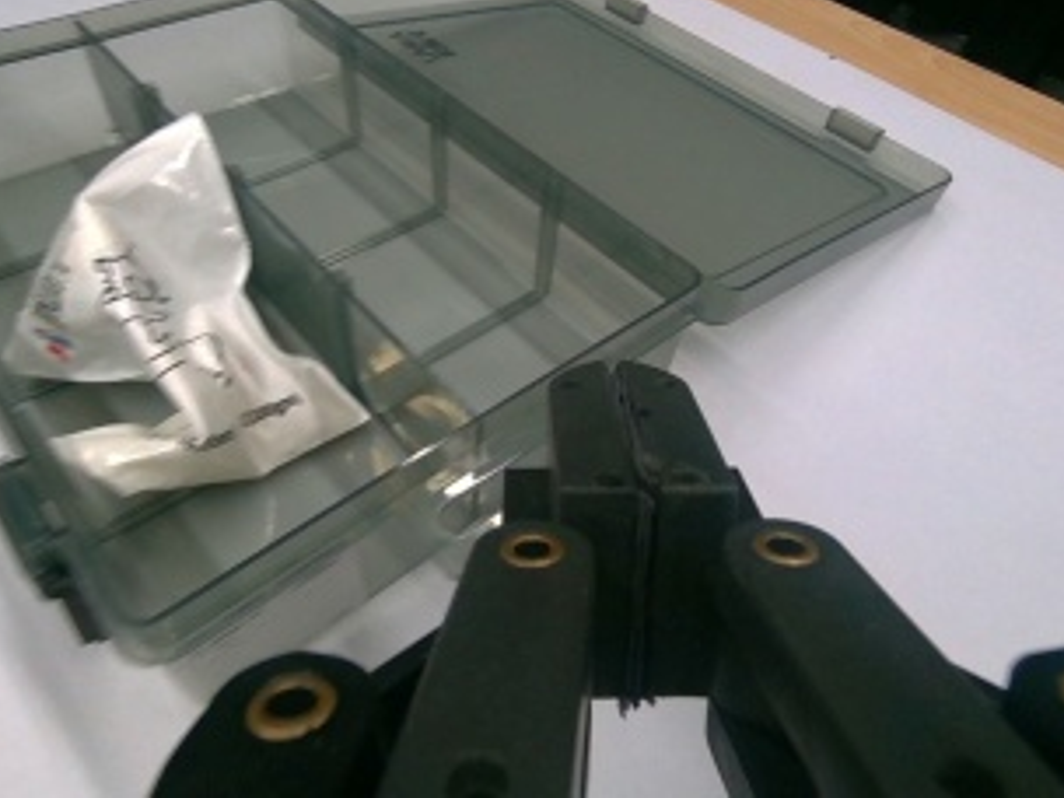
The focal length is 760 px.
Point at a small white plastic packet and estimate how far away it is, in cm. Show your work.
Position in the image: (134, 316)
Edge pixels: (78, 196), (237, 476)
Size in the image = sqrt((237 - 78)^2 + (476 - 196)^2) = 322 px
True size ≈ 7.0 cm
Depth = focal length * true size / size in the image = 760 * 7.0 / 322 = 16.5 cm
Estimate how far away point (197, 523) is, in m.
0.165
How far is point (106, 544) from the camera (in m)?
0.160
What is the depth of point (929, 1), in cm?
177.8
